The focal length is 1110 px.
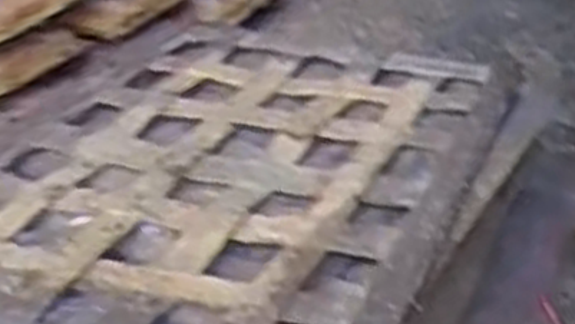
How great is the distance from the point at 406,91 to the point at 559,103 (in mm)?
129

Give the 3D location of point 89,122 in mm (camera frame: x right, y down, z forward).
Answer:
(-148, -29, 837)

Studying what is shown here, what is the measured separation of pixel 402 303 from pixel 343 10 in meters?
1.307

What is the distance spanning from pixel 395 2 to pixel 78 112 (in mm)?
1074

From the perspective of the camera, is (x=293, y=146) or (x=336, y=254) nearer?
(x=336, y=254)

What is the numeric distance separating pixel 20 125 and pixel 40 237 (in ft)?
0.471

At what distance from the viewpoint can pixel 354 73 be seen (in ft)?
3.086

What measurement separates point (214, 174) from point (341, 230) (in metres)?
0.129

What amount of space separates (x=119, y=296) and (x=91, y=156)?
0.626ft

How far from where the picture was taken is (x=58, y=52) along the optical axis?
1.359 m

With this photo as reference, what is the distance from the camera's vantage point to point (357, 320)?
0.578 m

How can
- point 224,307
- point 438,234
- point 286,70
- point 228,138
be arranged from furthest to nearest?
point 286,70 > point 228,138 > point 438,234 > point 224,307

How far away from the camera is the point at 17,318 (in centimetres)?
58.9

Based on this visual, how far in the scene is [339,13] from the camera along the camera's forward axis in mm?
1870

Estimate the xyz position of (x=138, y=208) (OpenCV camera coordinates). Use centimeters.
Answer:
(-9.5, 3.0, 71.0)

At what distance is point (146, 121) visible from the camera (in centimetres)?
84.8

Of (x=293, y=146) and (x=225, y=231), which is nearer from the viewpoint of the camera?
(x=225, y=231)

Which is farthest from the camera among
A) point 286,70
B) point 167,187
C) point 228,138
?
point 286,70

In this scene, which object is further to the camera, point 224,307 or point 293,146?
point 293,146

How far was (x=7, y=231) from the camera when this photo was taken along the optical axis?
0.681 metres

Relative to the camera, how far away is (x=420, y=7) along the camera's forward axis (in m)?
1.882

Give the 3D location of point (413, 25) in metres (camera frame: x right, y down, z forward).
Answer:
(0.207, -0.224, 1.846)

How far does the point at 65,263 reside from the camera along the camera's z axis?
0.637 meters
